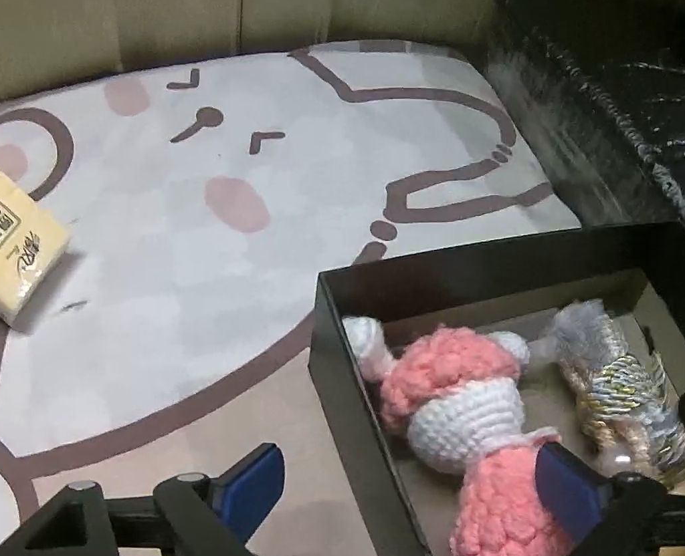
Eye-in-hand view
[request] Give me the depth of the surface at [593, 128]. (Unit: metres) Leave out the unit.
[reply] 0.271
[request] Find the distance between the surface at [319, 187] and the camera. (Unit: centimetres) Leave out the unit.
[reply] 28.4
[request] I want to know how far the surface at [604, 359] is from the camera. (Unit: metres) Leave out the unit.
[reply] 0.193
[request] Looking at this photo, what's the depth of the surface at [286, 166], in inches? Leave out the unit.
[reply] 11.4
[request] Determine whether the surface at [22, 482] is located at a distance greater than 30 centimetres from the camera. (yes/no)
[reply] No
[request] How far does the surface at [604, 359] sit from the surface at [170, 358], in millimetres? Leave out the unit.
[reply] 192
